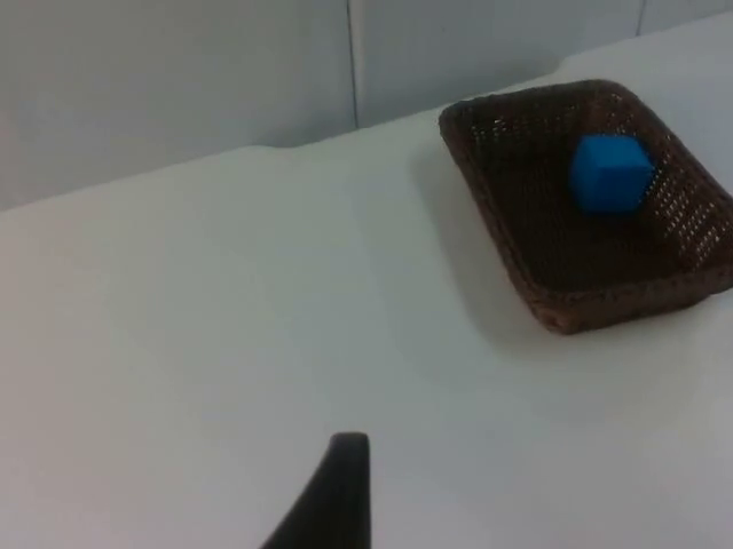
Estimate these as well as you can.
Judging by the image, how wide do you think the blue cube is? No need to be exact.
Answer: 7 cm.
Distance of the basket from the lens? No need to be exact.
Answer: 56 cm.
